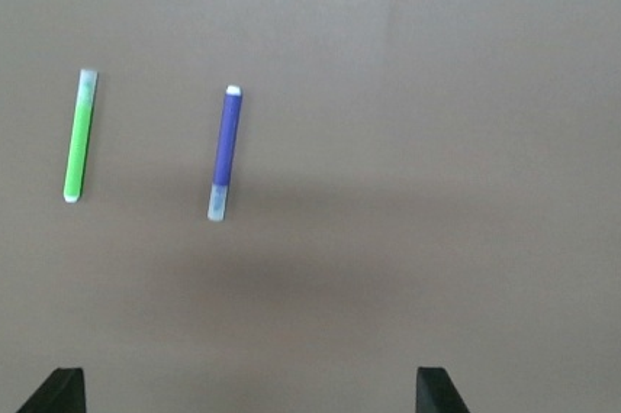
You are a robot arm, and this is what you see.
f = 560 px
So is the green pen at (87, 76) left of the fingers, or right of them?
Left!
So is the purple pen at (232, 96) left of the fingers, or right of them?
Left!
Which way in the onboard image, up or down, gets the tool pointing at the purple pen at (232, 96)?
Camera frame says up.
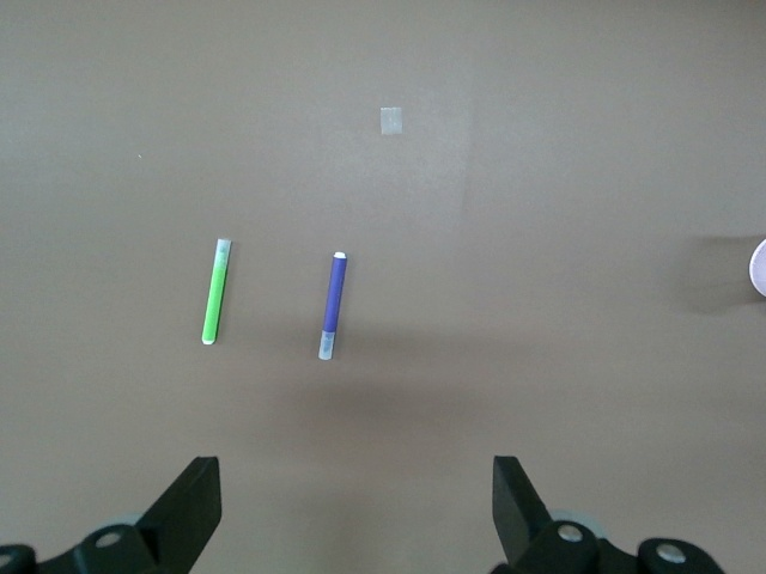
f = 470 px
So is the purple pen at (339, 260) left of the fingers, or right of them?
Left!
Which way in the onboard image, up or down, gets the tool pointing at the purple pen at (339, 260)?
Camera frame says up.
